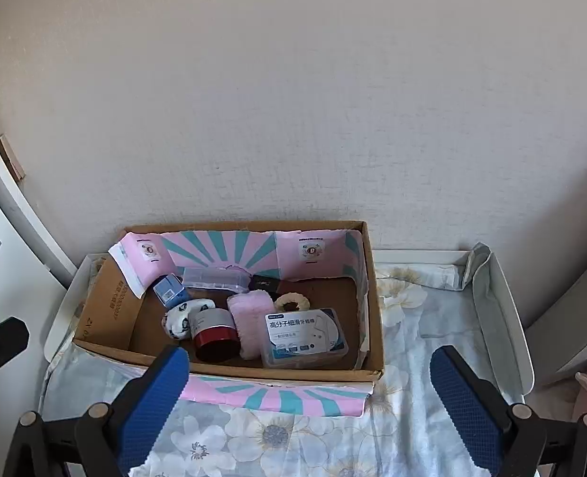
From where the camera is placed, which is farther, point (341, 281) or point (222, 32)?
point (341, 281)

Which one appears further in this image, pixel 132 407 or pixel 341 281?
pixel 341 281

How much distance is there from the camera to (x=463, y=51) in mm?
181

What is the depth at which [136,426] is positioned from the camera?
0.200ft

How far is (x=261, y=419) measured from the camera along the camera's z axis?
0.269 m

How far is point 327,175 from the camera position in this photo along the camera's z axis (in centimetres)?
28.8

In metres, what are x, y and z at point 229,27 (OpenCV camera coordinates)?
(-0.055, -0.178, 0.193)

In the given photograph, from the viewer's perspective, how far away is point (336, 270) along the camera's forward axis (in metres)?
0.349

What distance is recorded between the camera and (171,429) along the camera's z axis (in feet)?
0.853

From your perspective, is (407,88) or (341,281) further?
(341,281)

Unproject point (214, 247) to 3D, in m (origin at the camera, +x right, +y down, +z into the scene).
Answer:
(-0.094, 0.010, 0.338)

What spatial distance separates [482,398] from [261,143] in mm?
263

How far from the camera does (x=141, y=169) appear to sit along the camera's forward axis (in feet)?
0.950

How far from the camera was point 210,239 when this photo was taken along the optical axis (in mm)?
330

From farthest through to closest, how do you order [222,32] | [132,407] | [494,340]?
[494,340]
[222,32]
[132,407]

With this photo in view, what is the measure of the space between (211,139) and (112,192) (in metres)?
0.157

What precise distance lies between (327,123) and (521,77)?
0.200 metres

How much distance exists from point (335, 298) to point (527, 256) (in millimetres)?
290

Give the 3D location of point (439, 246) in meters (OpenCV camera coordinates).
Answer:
(0.183, 0.007, 0.335)

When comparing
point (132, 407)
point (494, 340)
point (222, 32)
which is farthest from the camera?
point (494, 340)

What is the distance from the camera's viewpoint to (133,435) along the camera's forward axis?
0.190ft

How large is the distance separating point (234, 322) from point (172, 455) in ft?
0.595

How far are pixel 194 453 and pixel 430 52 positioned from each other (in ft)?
1.502
